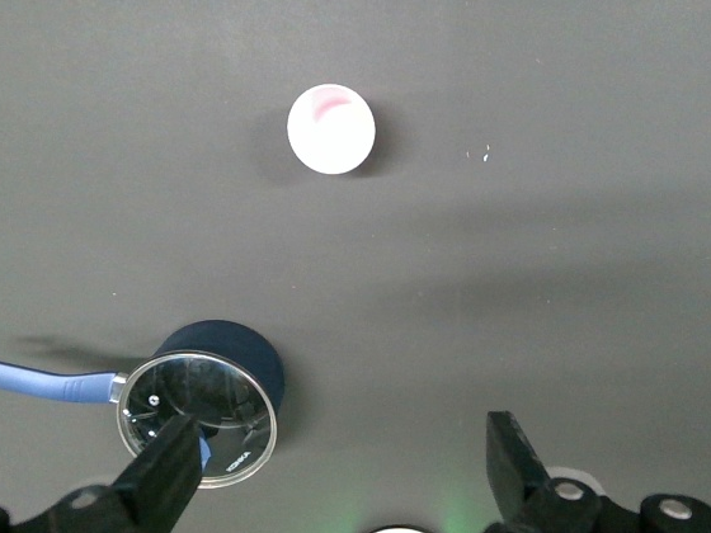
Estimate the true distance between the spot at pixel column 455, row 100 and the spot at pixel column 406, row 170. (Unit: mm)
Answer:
85
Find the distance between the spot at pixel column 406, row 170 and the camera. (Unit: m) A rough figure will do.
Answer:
0.52
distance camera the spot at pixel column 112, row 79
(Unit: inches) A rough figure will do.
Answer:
20
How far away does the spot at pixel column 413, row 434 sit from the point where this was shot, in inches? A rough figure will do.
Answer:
25
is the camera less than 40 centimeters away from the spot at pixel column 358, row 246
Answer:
no
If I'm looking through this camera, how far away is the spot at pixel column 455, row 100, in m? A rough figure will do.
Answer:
0.49
